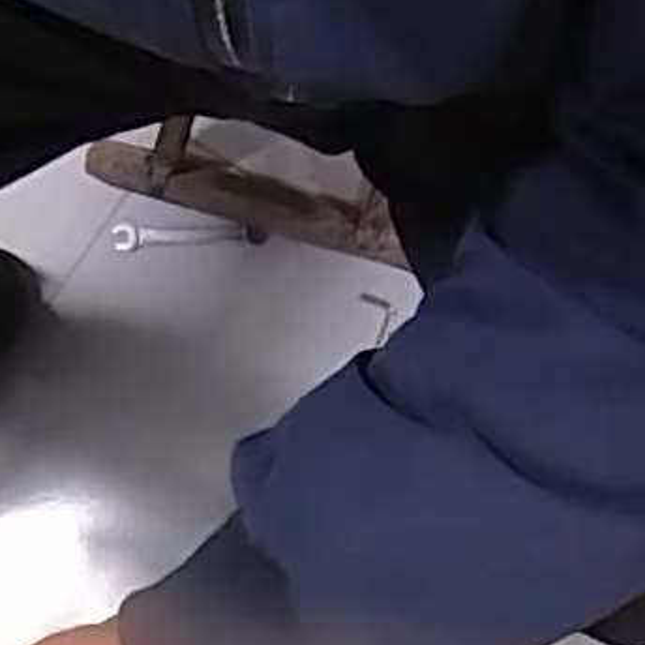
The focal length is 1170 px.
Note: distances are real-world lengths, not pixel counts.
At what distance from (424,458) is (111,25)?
0.15 metres

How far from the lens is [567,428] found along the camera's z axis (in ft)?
1.03

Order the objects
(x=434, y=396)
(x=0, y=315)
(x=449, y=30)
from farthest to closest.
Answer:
(x=0, y=315)
(x=434, y=396)
(x=449, y=30)

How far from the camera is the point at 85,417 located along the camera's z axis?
0.90 metres

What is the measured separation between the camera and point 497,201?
14.79 inches

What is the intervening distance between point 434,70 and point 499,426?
0.324 feet

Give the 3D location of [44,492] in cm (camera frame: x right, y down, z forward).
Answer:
(-20.8, 12.7, 88.5)

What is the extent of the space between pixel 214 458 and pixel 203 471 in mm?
13

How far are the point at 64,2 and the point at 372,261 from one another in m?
0.59

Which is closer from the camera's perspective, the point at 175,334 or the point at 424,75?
the point at 424,75

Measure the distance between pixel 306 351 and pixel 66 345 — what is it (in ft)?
0.61

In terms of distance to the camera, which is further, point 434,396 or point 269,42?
point 434,396

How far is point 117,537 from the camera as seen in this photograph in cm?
88.3

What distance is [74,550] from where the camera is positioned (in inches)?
39.29

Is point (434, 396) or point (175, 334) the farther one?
point (175, 334)

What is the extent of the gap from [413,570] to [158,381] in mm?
595

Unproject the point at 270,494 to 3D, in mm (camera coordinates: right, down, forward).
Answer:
(-16, 52, 358)

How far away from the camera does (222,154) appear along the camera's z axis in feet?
3.05

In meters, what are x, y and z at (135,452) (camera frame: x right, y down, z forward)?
(-0.141, 0.098, 0.894)

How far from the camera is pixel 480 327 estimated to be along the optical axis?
0.35 metres

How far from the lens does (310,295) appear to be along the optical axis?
90.8 cm

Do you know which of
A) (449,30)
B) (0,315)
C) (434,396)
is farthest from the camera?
(0,315)

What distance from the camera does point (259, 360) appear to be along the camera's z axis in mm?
907
